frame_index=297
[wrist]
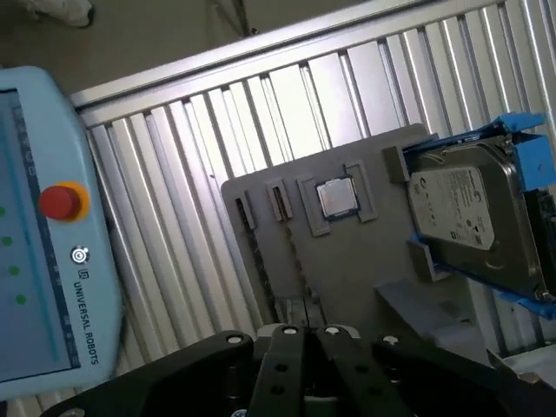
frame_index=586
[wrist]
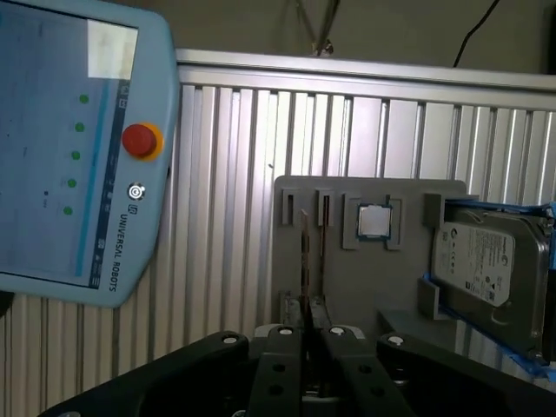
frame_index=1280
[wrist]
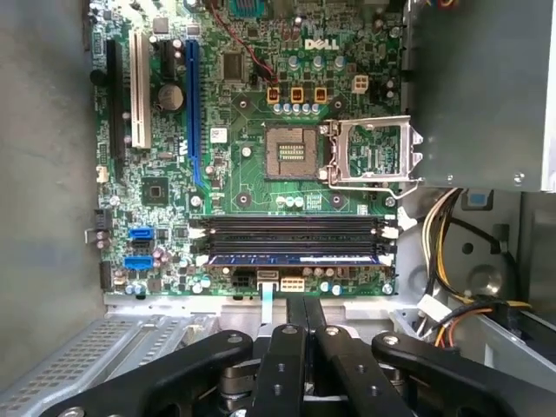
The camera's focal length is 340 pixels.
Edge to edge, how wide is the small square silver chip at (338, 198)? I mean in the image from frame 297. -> 33 mm wide.
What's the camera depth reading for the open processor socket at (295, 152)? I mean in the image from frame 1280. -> It's about 274 mm away.
